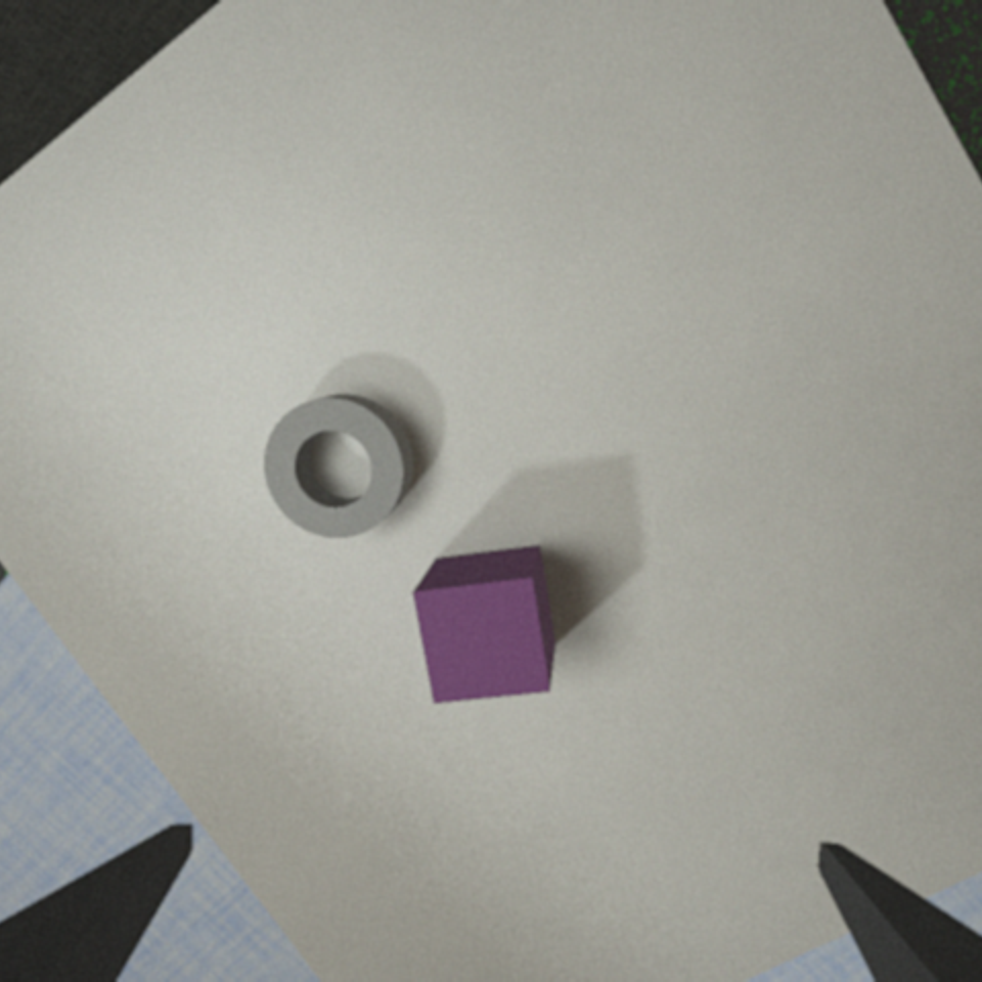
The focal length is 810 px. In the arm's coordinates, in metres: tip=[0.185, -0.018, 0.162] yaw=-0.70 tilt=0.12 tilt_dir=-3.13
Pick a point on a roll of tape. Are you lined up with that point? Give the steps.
Roll of tape: pixel (299, 475)
Spot straight below the gripper: (558, 536)
Error right in the picture ≈ -0.107 m
Error up in the picture ≈ 0.023 m
Picture right, in the arm's axes = (cos(yaw), sin(yaw)) = (cos(-0.70), sin(-0.70)) = (0.765, -0.644)
Picture up, in the arm's axes = (-sin(yaw), cos(yaw)) = (0.644, 0.765)
Move = error right × picture right + error up × picture up = -0.107 × (0.765, -0.644) + 0.023 × (0.644, 0.765) = (-0.067, 0.087) m
New position = tip + move = (0.185, -0.018) + (-0.067, 0.087) = (0.118, 0.069) m
Length of the move = √((-0.067)² + 0.087²) = 0.110 m
Lined up (within 0.02 m)? 0.110 ≥ 0.02, so no
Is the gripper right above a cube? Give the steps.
Cube: pixel (485, 625)
Spot straight below the gripper: (558, 536)
Error right in the picture ≈ -0.024 m
Error up in the picture ≈ -0.024 m
Picture right, in the arm's axes = (cos(yaw), sin(yaw)) = (cos(-0.70), sin(-0.70)) = (0.765, -0.644)
Picture up, in the arm's axes = (-sin(yaw), cos(yaw)) = (0.644, 0.765)
Move = error right × picture right + error up × picture up = -0.024 × (0.765, -0.644) + (-0.024) × (0.644, 0.765) = (-0.034, -0.003) m
New position = tip + move = (0.185, -0.018) + (-0.034, -0.003) = (0.151, -0.021) m
Length of the move = √((-0.034)² + (-0.003)²) = 0.034 m
Lined up (within 0.02 m)? 0.034 ≥ 0.02, so no
